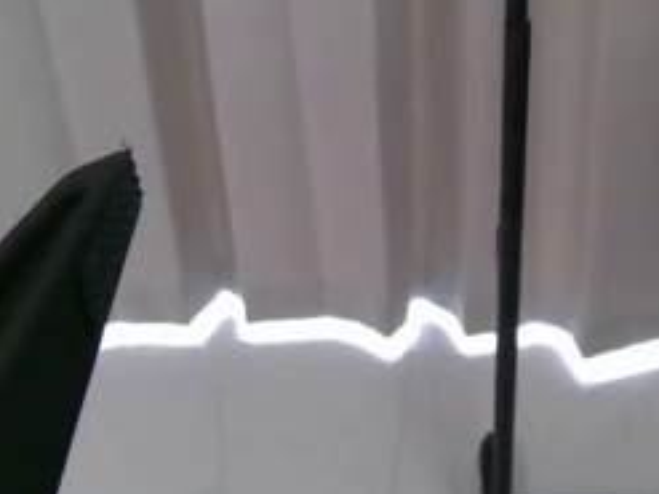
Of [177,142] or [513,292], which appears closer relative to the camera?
[513,292]

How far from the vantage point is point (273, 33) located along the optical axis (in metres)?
1.228

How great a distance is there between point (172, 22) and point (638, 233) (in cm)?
77.6

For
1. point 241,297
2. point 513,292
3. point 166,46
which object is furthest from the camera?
point 241,297

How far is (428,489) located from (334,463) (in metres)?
0.145

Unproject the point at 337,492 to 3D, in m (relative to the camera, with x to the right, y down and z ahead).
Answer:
(0.015, 0.355, 1.277)

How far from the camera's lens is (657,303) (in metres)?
1.397

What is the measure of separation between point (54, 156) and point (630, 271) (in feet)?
3.021

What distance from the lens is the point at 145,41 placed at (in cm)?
124.4

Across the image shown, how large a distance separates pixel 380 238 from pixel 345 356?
222 mm

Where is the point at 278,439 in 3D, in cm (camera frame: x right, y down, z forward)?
(-7.3, 29.4, 135.8)

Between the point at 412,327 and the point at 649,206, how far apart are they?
17.58 inches

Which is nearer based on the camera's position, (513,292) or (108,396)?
(513,292)

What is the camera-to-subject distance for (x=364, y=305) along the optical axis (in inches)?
57.51

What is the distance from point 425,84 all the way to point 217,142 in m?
0.336

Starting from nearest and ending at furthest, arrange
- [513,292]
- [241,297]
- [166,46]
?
[513,292], [166,46], [241,297]

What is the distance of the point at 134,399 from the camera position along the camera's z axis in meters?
1.446

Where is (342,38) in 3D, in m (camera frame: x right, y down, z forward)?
(0.021, -0.294, 1.219)

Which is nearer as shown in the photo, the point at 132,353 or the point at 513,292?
the point at 513,292

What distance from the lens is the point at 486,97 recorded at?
4.120ft

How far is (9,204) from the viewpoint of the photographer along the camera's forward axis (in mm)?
1427

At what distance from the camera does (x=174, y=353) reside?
4.976 ft

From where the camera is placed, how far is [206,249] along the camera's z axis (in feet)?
4.843
